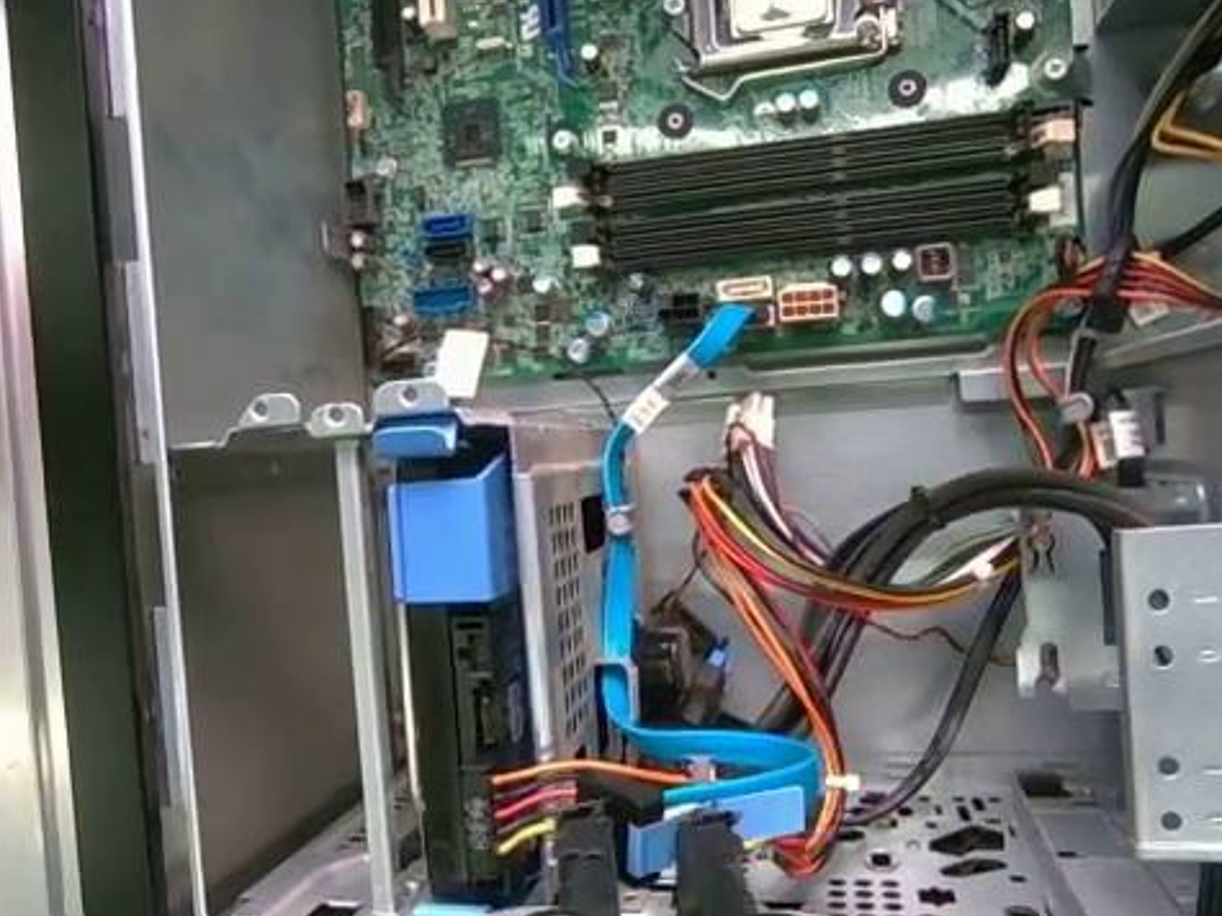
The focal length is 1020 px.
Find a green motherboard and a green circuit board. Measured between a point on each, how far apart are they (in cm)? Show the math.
Green motherboard: at (662, 81), depth ≈ 34.9 cm
Green circuit board: at (484, 132), depth ≈ 36.3 cm
Difference across the image ≈ 6.4 cm
Depth difference = 36.3 - 34.9 = 1.4 cm
Distance = √(difference across the image² + depth difference²) = √(6.4² + 1.4²) = 6.6 cm
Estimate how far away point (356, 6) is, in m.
0.374
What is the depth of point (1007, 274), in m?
0.326
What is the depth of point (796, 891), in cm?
27.9
